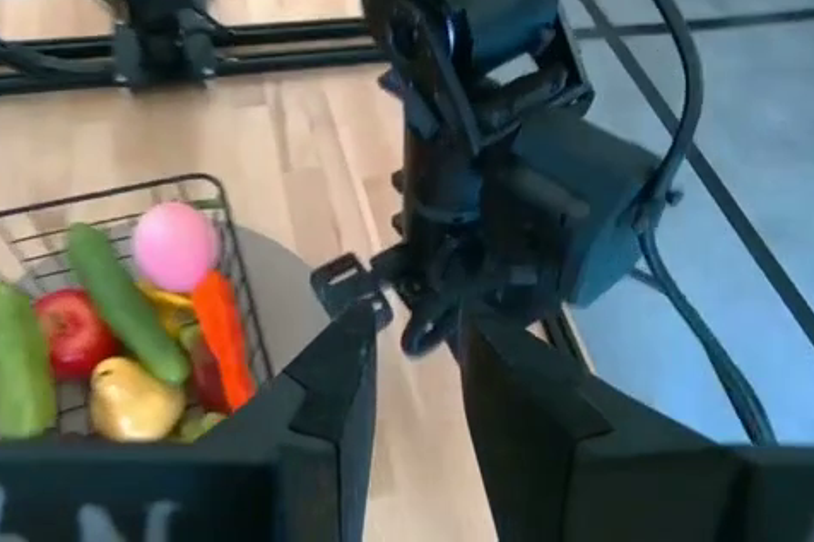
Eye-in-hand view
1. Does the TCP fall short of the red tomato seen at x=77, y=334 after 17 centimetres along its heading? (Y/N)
Y
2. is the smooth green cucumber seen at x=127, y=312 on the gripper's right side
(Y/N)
N
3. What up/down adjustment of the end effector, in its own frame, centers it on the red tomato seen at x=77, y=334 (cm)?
19.1 centimetres down
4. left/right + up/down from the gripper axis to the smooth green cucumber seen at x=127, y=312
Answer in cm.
20.3 centimetres to the left; 17.0 centimetres down
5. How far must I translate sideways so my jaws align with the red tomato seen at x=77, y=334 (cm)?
24.9 centimetres to the left
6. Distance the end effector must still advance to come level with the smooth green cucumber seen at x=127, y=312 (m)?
around 0.312 metres
